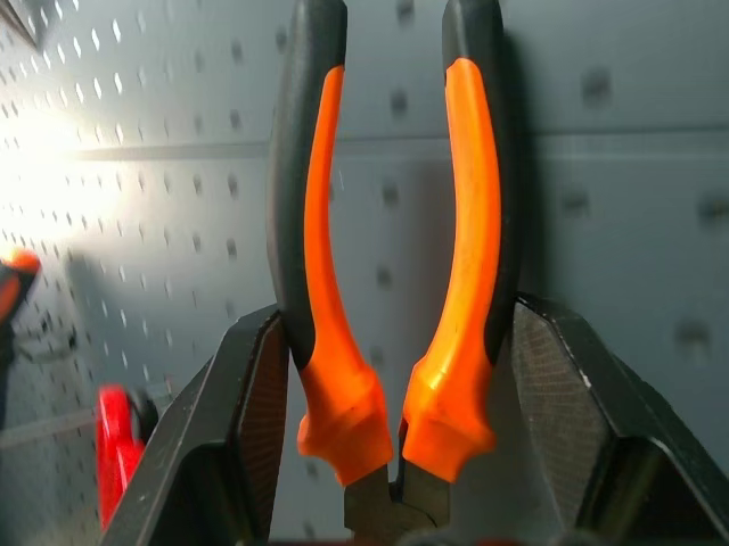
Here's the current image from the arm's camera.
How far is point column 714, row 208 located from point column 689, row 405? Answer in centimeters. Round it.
4
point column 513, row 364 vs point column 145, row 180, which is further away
point column 145, row 180
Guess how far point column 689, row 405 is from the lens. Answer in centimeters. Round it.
9
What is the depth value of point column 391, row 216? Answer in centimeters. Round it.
13
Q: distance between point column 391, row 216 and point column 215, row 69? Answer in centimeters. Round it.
9
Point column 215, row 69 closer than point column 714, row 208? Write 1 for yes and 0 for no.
0
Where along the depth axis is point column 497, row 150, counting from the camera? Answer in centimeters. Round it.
9
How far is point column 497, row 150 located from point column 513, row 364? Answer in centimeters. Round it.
4
